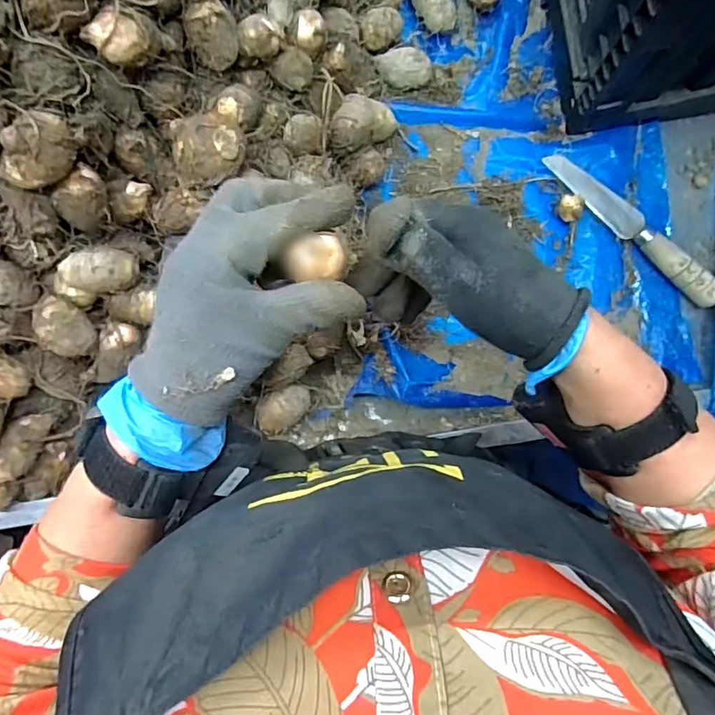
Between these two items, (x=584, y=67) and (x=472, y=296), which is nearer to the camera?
(x=472, y=296)

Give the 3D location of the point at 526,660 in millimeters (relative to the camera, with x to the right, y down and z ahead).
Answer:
(57, 102, 172)

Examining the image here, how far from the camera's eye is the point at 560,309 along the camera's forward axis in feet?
0.85

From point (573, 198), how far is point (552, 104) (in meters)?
0.10

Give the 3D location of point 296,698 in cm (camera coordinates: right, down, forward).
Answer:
(-2.0, 11.0, 16.5)

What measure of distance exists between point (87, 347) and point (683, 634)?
1.302 ft

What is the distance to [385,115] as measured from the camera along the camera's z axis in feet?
1.49

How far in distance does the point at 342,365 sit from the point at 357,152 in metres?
0.19

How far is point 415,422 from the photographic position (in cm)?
47.4

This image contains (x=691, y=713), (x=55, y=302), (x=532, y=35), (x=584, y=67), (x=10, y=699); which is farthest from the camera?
(x=532, y=35)

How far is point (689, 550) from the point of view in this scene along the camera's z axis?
27.5cm

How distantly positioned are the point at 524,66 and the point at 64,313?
1.541 feet

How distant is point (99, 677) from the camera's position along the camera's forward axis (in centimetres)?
18.5

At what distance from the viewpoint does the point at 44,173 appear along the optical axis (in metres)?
0.33

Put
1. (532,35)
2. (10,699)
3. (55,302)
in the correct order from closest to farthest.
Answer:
(10,699)
(55,302)
(532,35)

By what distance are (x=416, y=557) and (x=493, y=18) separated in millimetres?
508

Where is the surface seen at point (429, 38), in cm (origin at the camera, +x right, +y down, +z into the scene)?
(6.9, -30.6, 48.9)

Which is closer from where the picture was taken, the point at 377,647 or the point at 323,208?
the point at 377,647

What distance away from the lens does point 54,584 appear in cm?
25.8

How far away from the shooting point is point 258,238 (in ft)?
0.80

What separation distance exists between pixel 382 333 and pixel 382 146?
0.582 ft

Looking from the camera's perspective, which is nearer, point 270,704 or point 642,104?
point 270,704

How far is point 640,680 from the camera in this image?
6.43 inches
